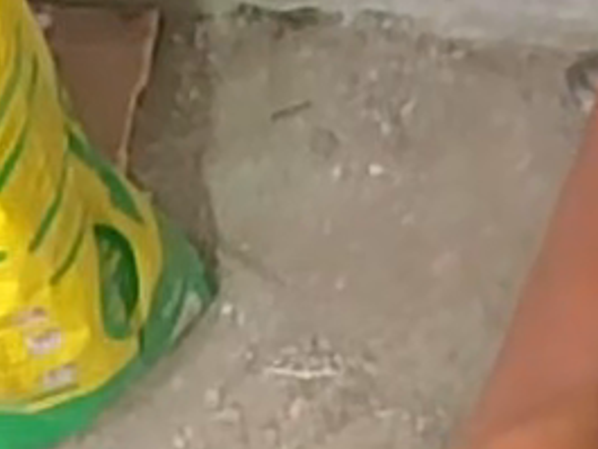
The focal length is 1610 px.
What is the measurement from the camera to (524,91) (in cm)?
178.9

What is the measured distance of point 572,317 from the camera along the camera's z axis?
40.7cm

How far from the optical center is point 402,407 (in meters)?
1.521

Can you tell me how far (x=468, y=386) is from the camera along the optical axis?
60.63 inches

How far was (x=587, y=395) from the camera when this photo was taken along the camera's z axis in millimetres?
400

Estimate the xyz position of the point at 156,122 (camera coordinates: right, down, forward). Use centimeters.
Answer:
(-15.3, -11.0, 174.4)

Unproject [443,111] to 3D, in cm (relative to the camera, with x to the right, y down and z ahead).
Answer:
(16.1, -12.5, 178.2)

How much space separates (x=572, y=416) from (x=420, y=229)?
50.45 inches

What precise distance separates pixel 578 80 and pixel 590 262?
136.9 centimetres

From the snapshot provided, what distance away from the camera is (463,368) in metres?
1.560

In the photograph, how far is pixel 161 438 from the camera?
150.8cm

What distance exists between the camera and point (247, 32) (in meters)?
1.823

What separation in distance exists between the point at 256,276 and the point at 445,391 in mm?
228

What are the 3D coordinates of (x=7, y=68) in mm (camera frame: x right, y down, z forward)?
(-217, -117, 1210)

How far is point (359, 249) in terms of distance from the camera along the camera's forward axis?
65.56 inches
